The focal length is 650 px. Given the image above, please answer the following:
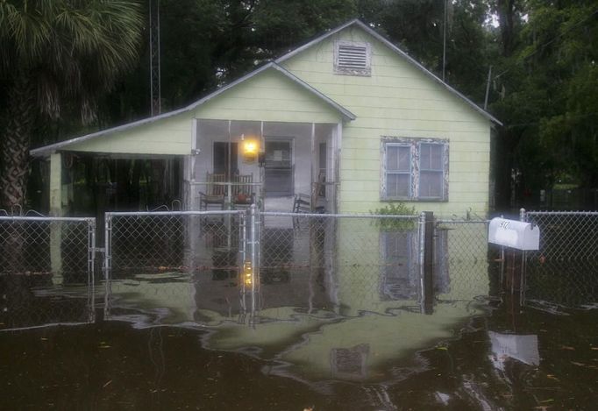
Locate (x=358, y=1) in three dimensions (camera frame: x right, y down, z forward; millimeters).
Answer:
(2425, -8371, 26641)

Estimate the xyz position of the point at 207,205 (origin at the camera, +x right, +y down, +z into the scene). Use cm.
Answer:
(-238, 0, 1689)

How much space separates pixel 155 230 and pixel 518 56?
56.6ft

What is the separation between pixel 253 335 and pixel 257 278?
9.47ft

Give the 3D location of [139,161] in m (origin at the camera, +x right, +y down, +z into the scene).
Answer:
(-7.69, -2.12, 31.44)

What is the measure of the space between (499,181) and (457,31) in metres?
7.74

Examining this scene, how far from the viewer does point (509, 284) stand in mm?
8320

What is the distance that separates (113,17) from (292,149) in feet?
20.9

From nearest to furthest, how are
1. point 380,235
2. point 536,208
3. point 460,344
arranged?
point 460,344 < point 380,235 < point 536,208

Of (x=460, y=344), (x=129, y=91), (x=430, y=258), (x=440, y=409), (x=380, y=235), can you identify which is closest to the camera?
(x=440, y=409)

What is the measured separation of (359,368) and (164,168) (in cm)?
2180

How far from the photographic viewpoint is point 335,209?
1744cm

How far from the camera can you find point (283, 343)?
5.93 meters

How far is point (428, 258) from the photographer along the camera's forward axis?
28.1 ft

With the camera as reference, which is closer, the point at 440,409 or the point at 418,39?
the point at 440,409

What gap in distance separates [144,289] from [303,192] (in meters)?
11.5

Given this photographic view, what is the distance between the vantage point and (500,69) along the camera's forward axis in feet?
90.3

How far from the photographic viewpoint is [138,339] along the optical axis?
6.02 m

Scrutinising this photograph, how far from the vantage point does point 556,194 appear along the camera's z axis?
3378 cm

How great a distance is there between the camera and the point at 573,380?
5.10 m

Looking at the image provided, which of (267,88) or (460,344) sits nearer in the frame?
(460,344)

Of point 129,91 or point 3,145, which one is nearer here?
point 3,145

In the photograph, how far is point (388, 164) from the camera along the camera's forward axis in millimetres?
17984
